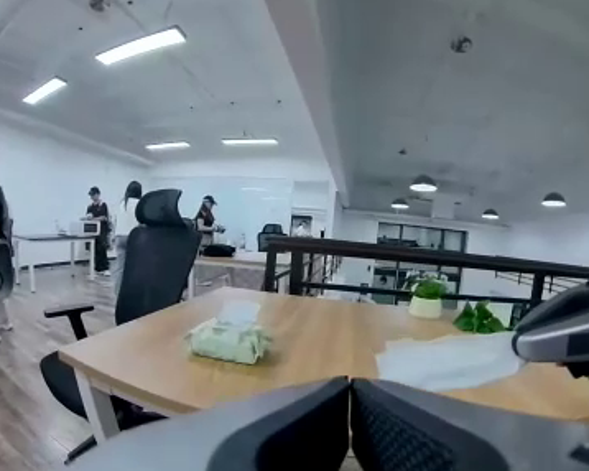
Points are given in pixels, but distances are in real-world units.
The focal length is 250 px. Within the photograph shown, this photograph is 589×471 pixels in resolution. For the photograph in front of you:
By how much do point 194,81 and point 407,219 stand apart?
573.9cm

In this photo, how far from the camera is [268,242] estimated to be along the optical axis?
1.336m

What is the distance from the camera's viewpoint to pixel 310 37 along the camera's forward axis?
4.198ft

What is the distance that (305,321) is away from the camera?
0.763 meters

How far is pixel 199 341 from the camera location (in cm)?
49.6

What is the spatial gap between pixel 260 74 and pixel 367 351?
431.7 cm

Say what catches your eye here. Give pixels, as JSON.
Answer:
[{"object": "wipe", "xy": [454, 359]}]

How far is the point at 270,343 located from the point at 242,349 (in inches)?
5.04

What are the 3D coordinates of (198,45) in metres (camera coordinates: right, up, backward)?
(-1.434, 2.641, -3.050)

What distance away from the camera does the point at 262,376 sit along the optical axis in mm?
443

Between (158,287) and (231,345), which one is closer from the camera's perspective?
(231,345)

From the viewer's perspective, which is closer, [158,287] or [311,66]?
[158,287]

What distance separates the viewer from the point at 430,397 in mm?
71

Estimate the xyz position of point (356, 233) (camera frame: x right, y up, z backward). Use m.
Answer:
(1.656, 0.080, -6.576)

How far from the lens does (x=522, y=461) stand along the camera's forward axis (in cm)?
2.7

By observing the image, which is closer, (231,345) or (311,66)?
(231,345)

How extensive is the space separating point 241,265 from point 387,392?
2.248m

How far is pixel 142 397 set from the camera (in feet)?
1.187
